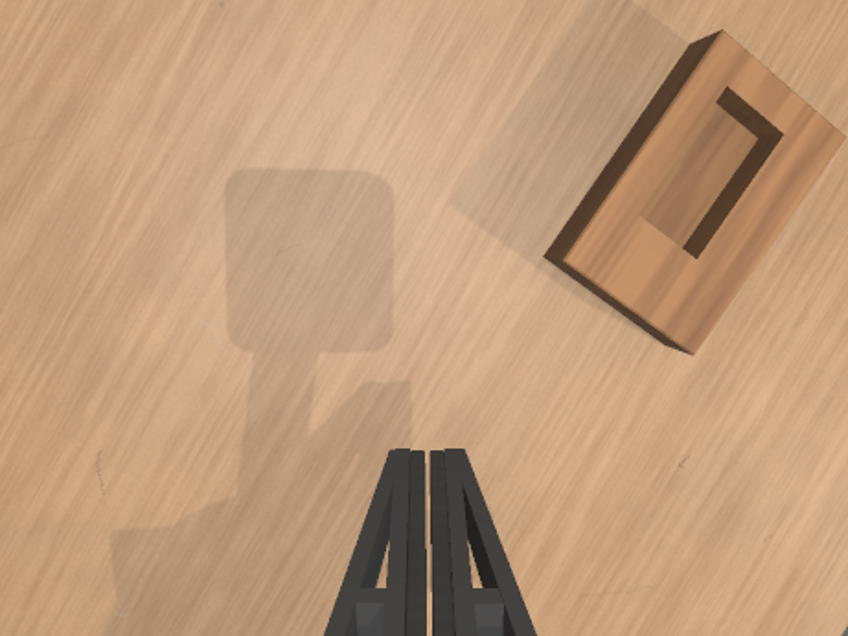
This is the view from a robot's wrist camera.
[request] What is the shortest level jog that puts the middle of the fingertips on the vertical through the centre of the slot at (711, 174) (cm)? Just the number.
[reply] 9.1
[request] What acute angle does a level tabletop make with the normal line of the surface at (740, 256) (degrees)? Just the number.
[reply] 90
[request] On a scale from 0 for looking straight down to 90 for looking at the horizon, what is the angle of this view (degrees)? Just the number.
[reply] 14
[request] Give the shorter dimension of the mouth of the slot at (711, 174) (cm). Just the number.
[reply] 1.9
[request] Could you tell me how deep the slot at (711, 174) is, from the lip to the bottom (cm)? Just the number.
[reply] 0.9
